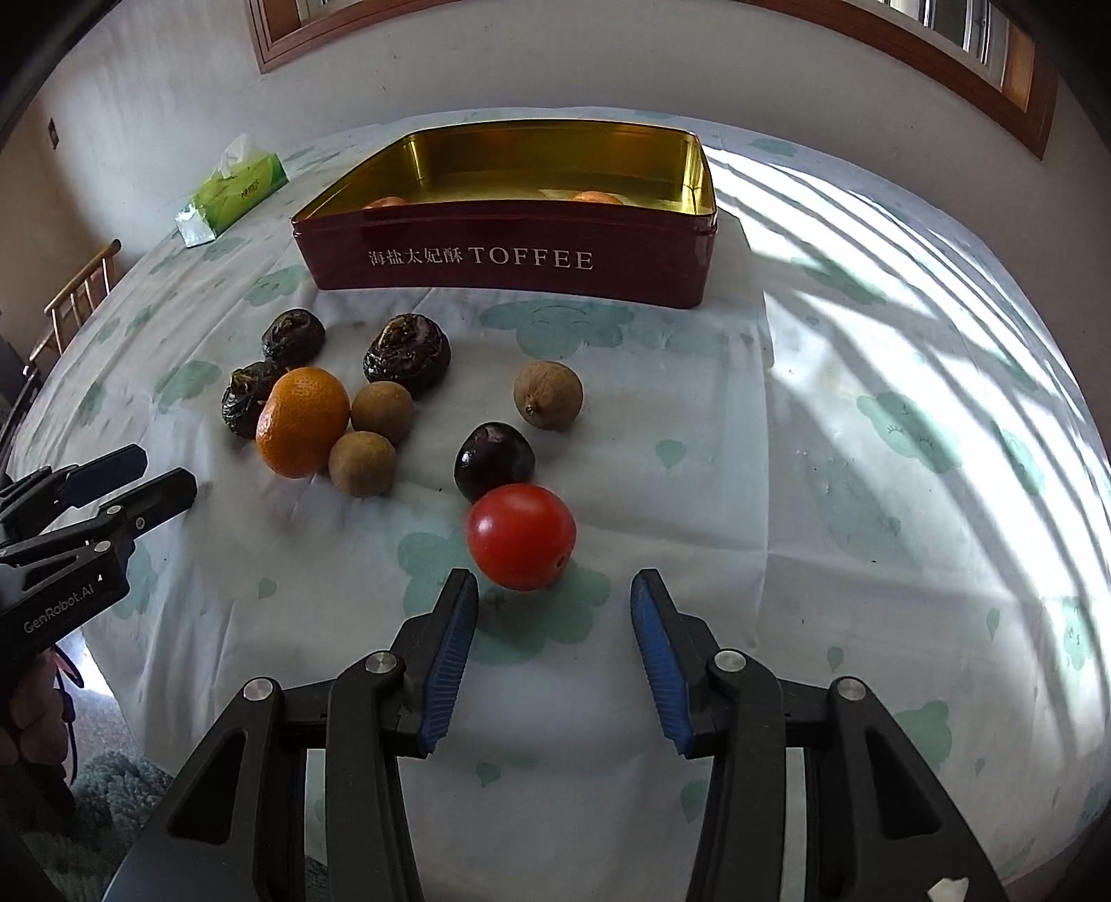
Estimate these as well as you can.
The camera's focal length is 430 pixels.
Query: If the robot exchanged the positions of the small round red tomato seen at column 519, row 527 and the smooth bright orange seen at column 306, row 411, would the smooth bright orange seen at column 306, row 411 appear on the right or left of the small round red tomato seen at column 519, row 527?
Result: right
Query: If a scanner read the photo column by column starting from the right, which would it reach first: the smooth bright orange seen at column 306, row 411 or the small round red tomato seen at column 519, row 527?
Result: the small round red tomato
